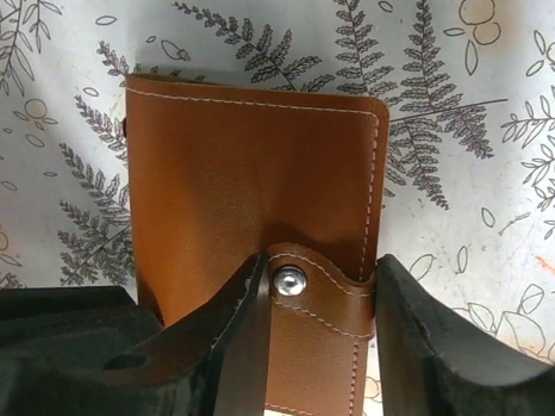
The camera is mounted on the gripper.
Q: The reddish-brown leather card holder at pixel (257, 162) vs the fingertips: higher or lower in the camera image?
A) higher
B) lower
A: A
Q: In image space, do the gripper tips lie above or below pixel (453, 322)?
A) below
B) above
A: B
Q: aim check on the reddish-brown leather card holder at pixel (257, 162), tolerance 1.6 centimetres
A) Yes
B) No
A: B
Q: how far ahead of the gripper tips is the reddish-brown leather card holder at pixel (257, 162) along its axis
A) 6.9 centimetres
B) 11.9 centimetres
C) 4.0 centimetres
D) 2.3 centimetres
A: D
